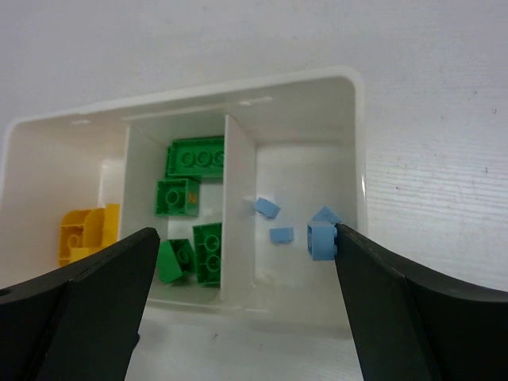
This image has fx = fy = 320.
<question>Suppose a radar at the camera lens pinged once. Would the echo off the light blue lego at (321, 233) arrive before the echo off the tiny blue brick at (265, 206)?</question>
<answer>yes</answer>
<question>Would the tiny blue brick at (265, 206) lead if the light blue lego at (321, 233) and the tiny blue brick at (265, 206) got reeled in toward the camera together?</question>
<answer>no</answer>
